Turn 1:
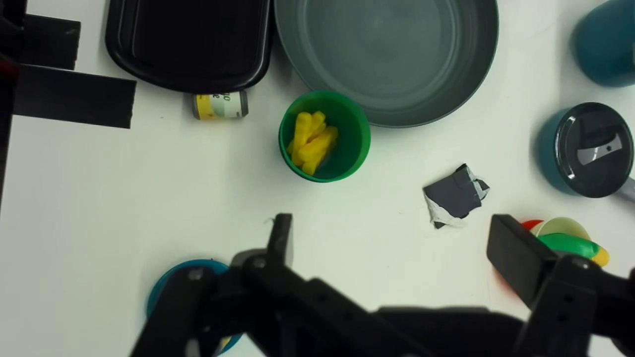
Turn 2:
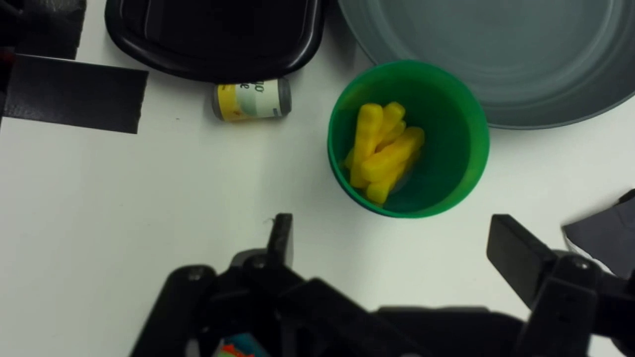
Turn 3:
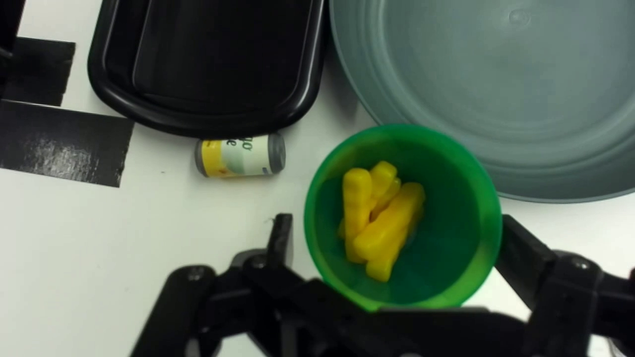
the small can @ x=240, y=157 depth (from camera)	22.5 centimetres
